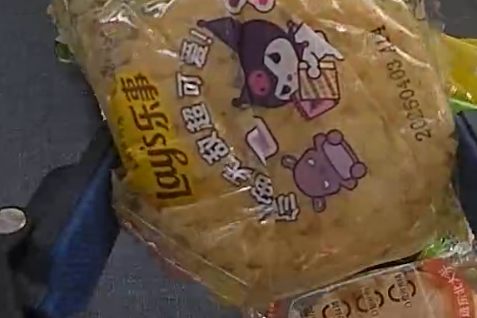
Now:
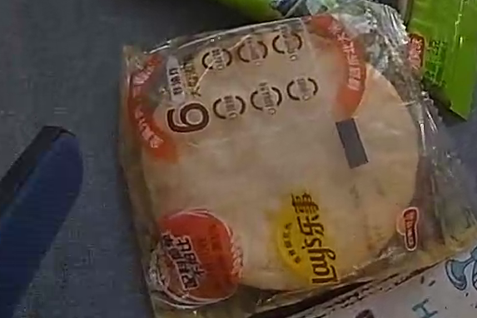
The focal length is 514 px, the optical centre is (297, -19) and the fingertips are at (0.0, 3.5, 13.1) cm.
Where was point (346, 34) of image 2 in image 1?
[456, 276]
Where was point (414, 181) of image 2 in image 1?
out of view
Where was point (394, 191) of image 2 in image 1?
out of view
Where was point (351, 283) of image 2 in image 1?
out of view
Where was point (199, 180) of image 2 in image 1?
out of view
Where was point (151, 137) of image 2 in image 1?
out of view
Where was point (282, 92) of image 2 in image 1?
out of view
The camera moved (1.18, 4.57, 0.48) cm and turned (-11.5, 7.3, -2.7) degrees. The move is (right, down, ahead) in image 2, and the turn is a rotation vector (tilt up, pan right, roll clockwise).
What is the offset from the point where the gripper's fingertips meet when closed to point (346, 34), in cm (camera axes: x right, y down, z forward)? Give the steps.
In image 1: (456, 276)
Lens distortion: too large to triangulate
Depth ≈ 14.4 cm
Right of the camera = (x - centre x) × depth / focal length = (346 - 297) × 14.4 / 514 = 1.4 cm
Down from the camera = (y - centre y) × depth / focal length = (34 - (-19)) × 14.4 / 514 = 1.5 cm
From the fingertips = (right, down, depth) - fingertips = (1.4, 1.5, 14.4) - (0.0, 3.5, 13.1) = (1.4, -2.0, 1.3) cm
Between the fingers? no
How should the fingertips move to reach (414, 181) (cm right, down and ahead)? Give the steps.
In image 1: out of view, so can't triangulate
Depth ≈ 12.6 cm
Right of the camera ≈ 3.1 cm
Down from the camera ≈ 5.3 cm
From the fingertips = (right, down, depth) - fingertips = (3.1, 5.3, 12.6) - (0.0, 3.5, 13.1) = (3.1, 1.8, -0.5) cm
Between the fingers? maybe
